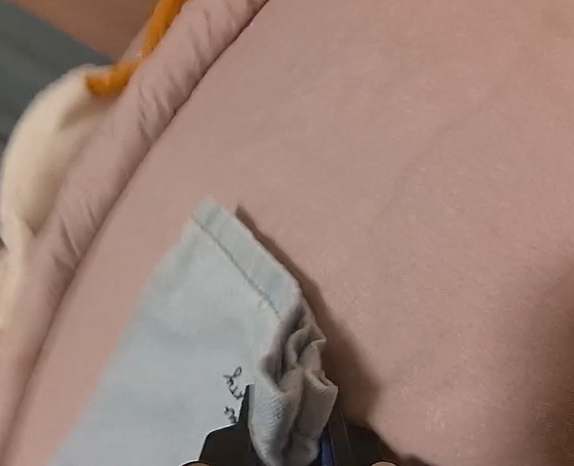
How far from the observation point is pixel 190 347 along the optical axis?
0.166m

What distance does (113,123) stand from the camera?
53.3 centimetres

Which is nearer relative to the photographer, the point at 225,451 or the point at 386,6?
the point at 225,451

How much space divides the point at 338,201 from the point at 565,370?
9.7 cm

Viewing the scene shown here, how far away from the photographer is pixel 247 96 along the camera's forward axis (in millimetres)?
296

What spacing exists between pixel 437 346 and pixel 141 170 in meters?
0.458

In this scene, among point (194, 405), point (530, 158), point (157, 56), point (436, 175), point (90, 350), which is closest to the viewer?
point (530, 158)

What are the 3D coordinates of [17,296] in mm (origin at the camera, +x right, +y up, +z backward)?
(-491, -97, -606)

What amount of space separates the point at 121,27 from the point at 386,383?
1.377 m

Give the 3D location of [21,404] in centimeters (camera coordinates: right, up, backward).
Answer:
(-48.4, -28.7, -55.5)

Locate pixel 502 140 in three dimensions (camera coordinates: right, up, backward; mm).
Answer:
(60, 29, -101)

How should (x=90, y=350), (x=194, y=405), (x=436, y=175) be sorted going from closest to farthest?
1. (x=436, y=175)
2. (x=194, y=405)
3. (x=90, y=350)

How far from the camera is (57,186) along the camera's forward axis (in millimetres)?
650

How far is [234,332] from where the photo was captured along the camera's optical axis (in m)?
0.148

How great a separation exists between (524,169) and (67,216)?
0.574 m

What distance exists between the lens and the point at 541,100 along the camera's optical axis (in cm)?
9.5

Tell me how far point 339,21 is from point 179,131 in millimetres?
245

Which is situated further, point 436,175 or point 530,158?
point 436,175

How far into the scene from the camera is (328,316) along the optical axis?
4.79 inches

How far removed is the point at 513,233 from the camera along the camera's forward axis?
0.284 ft

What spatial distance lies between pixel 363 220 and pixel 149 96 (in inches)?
17.94

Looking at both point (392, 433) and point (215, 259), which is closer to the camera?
point (392, 433)

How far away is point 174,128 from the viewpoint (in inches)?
17.89
